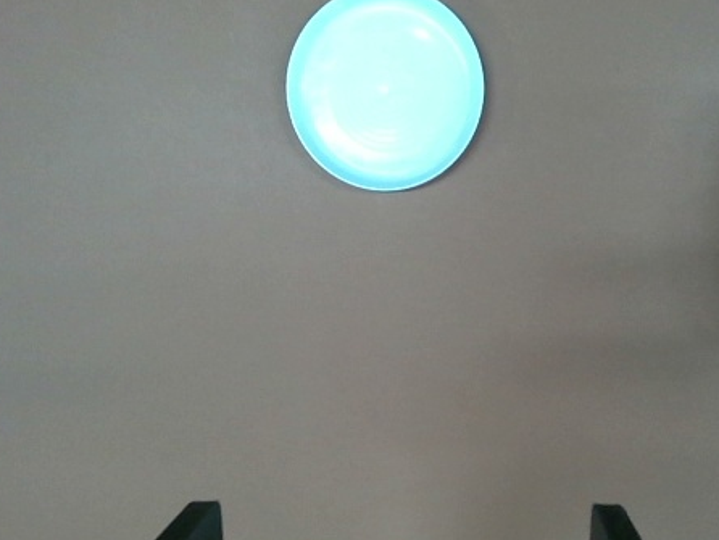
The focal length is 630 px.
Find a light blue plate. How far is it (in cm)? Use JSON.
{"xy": [384, 74], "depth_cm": 59.0}
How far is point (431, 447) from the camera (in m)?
0.663
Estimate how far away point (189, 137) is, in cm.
61.4
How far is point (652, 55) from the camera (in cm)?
58.5
